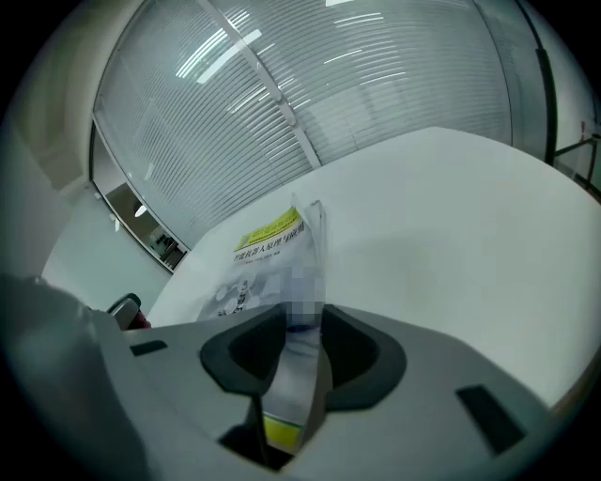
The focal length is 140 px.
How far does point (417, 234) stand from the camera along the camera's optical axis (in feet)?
0.400

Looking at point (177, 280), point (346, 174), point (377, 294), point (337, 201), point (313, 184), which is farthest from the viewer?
point (177, 280)

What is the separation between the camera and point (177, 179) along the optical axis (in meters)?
0.561

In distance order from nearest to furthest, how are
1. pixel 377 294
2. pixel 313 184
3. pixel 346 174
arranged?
1. pixel 377 294
2. pixel 346 174
3. pixel 313 184

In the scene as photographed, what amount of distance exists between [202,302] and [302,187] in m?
0.370

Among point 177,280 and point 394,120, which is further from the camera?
point 177,280

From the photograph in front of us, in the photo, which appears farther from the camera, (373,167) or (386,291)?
(373,167)

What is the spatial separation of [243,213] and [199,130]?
0.408 metres

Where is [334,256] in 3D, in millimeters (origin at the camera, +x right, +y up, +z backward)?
(36, -23, -160)

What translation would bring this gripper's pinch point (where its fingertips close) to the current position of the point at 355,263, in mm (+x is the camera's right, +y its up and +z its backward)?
(60, 26, -33)

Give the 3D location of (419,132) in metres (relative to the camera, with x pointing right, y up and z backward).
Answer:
(0.369, 0.333, -0.316)

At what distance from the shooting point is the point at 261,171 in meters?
0.533

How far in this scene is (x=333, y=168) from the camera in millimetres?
389

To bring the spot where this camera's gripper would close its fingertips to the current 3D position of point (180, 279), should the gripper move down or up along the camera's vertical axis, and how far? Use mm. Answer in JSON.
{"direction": "down", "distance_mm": 103}

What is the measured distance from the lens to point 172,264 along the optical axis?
141.5 centimetres

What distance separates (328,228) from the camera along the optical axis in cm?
20.3

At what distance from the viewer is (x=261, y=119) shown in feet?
1.317

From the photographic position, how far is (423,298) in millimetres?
83

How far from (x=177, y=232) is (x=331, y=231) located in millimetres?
1089

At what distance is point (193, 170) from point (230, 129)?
0.919 ft

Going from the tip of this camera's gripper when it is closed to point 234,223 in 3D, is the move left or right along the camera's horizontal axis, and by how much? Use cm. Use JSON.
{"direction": "left", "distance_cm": 25.6}

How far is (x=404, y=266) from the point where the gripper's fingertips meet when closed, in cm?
9.9

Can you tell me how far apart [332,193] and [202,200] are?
69.7cm

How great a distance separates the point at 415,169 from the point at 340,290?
241 millimetres

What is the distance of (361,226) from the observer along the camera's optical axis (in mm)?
173

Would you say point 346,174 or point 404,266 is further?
point 346,174

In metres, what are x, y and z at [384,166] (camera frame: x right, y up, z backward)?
(0.168, 0.147, -0.255)
